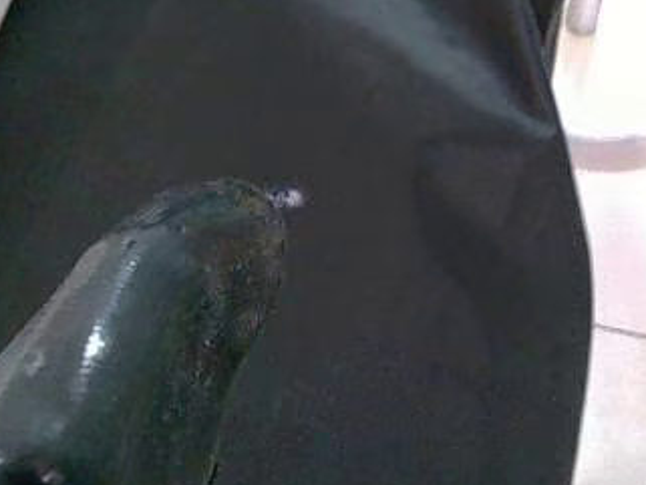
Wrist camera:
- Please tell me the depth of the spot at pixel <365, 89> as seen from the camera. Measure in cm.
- About 20.3 cm.
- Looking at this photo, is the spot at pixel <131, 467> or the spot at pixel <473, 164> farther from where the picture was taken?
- The spot at pixel <473, 164>.
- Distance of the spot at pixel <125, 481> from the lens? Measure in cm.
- About 6.4 cm.
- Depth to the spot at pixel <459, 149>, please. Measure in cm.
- About 19.1 cm.
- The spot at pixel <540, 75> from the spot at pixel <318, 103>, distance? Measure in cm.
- About 5.5 cm.
